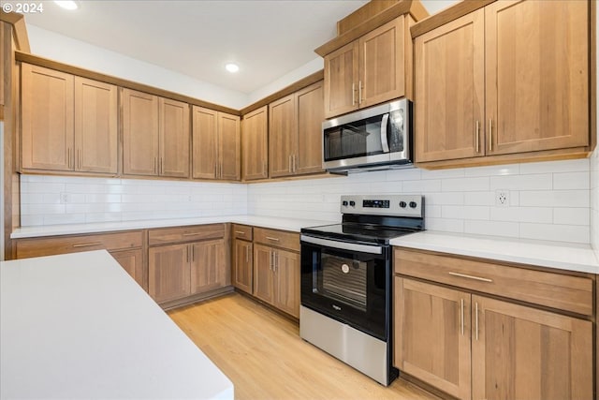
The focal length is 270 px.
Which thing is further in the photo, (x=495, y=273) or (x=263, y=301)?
(x=263, y=301)

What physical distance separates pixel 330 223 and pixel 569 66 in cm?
203

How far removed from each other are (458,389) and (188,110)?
3.50m

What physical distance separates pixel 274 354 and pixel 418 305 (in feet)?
3.79

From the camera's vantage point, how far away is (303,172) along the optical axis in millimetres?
2789

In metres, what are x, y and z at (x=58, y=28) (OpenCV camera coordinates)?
(-2.23, -1.59, 2.54)

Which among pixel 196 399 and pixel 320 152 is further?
pixel 320 152

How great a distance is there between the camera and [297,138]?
9.34 feet

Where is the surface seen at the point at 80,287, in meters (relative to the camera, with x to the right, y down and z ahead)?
(-0.72, 0.28, 0.89)

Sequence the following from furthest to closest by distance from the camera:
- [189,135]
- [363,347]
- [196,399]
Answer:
[189,135] > [363,347] > [196,399]

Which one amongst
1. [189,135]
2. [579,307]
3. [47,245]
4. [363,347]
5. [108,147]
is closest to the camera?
[579,307]

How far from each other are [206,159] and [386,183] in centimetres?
220

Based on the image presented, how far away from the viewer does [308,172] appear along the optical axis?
9.00 feet

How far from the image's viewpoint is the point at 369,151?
2.08m

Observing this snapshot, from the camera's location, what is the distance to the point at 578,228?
5.07 feet

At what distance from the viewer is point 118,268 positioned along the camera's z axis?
1104 millimetres

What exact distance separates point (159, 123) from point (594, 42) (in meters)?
3.42

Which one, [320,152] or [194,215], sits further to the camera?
[194,215]

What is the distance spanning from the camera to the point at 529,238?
5.56 feet

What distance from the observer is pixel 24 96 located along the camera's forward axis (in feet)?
7.53

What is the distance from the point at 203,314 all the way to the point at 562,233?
9.65 feet

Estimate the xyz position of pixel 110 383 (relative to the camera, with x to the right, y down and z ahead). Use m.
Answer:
(-0.29, 0.29, 0.43)

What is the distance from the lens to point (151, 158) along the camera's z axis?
2.98 metres
